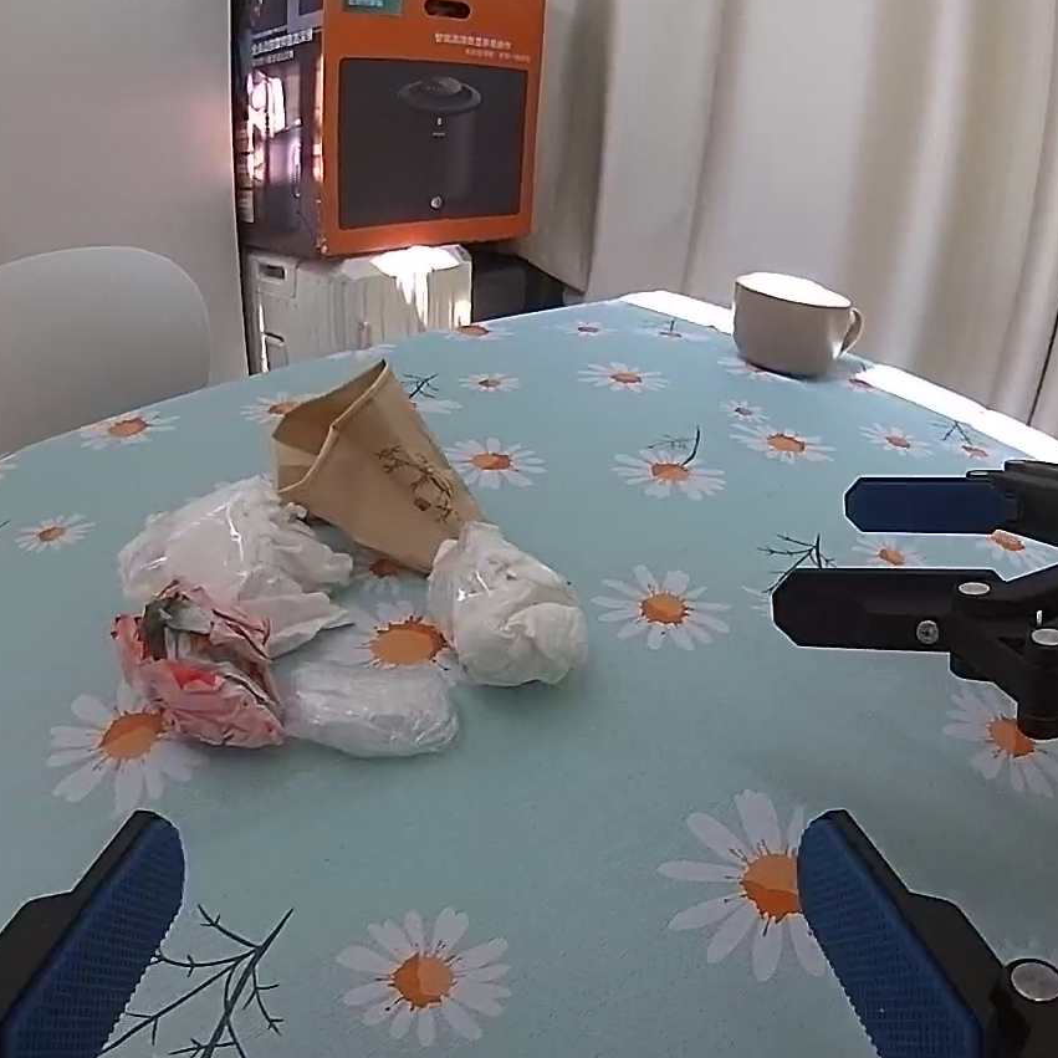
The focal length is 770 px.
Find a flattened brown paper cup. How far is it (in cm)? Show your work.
Position in the image: (384, 486)
Edges: (314, 517), (435, 441)
Apparent size = √((435 - 314)² + (517 - 441)²) = 143 px
Real size ≈ 5.8 cm
Depth = focal length × real size / apparent size = 770 × 5.8 / 143 = 31.2 cm
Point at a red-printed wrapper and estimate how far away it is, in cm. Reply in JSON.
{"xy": [204, 667], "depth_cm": 22.1}
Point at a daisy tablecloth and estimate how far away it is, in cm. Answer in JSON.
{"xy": [614, 990], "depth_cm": 17.6}
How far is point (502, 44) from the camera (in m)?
1.01
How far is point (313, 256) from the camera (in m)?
1.10
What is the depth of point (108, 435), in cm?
44.5
